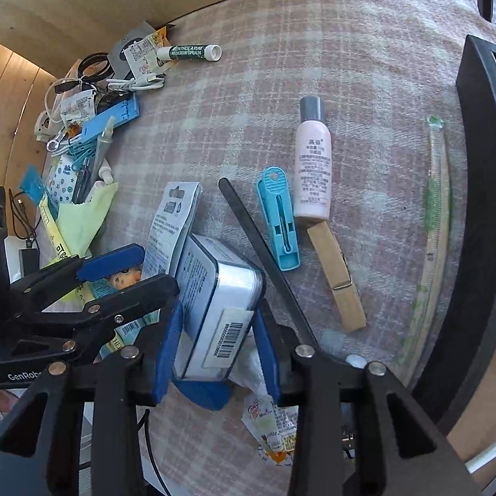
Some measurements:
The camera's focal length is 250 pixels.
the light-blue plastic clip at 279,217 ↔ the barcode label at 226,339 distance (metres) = 0.065
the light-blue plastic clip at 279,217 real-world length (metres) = 0.055
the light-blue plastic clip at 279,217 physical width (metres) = 0.014
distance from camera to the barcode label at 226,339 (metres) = 0.111
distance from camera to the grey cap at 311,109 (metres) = 0.117
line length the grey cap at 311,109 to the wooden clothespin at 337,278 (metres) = 0.091
